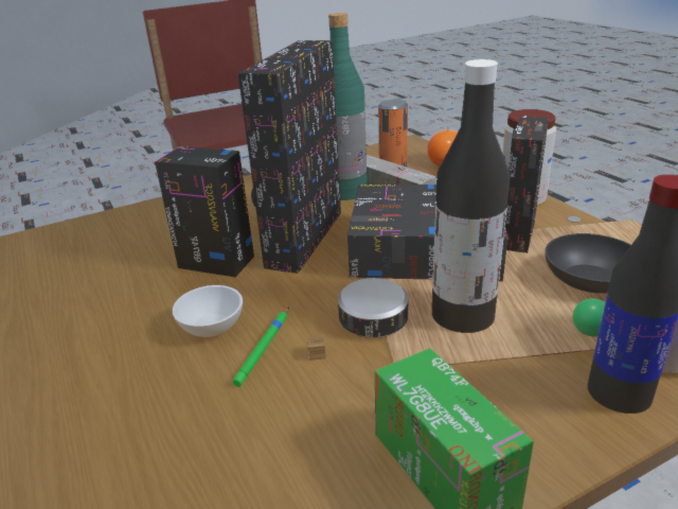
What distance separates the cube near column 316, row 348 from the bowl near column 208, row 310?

I get 17.2 centimeters.

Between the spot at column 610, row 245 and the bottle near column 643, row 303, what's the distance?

Straight line: 30.2 centimeters.

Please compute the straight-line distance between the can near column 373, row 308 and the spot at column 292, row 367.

Around 11.6 centimeters, point to point.

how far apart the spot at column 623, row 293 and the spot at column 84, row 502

They're about 51.5 centimeters apart.

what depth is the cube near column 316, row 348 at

About 65.9 centimeters.

